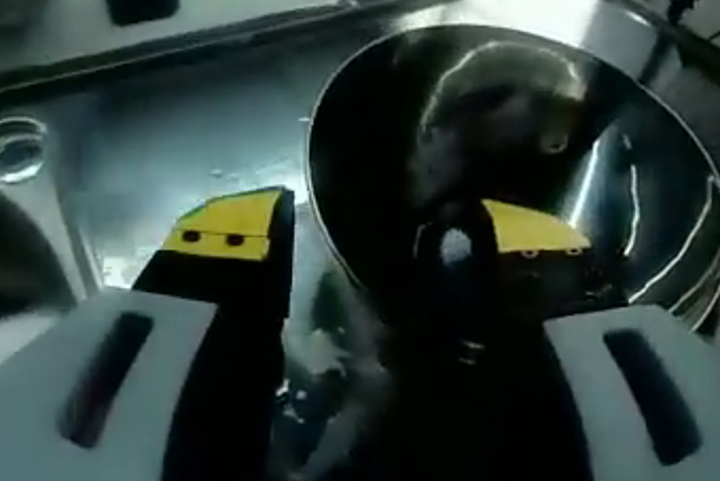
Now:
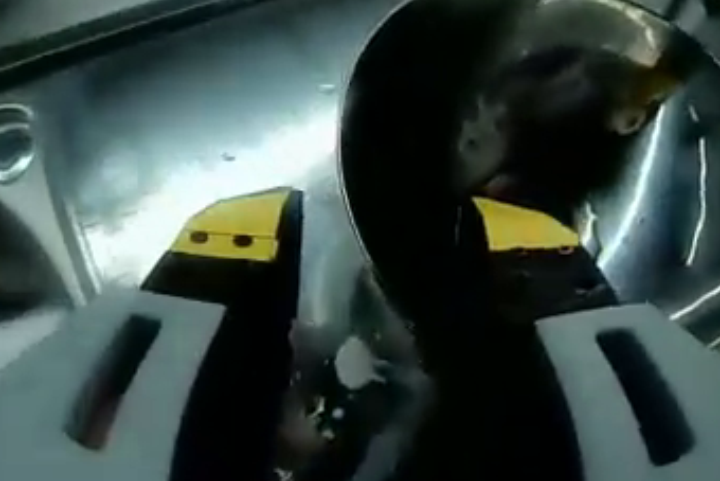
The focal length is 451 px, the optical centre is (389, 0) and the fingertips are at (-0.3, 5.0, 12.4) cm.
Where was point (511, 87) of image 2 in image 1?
[464, 118]
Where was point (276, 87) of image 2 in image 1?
[266, 120]
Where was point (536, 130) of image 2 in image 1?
[489, 157]
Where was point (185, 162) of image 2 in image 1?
[185, 181]
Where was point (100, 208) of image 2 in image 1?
[105, 217]
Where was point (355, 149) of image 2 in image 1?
[324, 169]
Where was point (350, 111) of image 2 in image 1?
[319, 135]
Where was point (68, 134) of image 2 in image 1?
[77, 149]
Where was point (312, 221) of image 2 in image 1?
[297, 225]
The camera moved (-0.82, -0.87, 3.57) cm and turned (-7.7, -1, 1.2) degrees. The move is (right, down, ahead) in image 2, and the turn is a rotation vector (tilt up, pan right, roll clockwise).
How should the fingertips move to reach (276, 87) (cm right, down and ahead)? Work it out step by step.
In image 1: (266, 120)
Lens distortion: too large to triangulate
Depth: about 25.0 cm
Right of the camera: about -6.5 cm
Down from the camera: about 5.0 cm
Offset = (right, down, depth) - fingertips = (-6.5, 5.0, 25.0) - (-0.3, 5.0, 12.4) = (-6.2, 0.0, 12.6) cm
Between the fingers? no
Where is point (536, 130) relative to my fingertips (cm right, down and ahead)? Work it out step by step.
In image 1: (489, 157)
Lens distortion: small
Without the rotation = (489, 157) rotated by (7.7, 1, -1.2) degrees = (496, 90)
Parallax in x = 496 - 536 = -40 px
Pixels from centre = 496 - 389 = 107 px
Depth = (focal length * move right - pixels from centre * move ahead) / parallax = (451 * (-0.82) - 107 * 3.57) / (-40) = (-369.82 - 381.99) / (-40) = -751.81 / (-40) = 18.8 cm
Right of the camera: about 6.6 cm
Down from the camera: about 5.8 cm
Offset = (right, down, depth) - fingertips = (6.6, 5.8, 18.8) - (-0.3, 5.0, 12.4) = (6.9, 0.8, 6.4) cm
Between the fingers? no
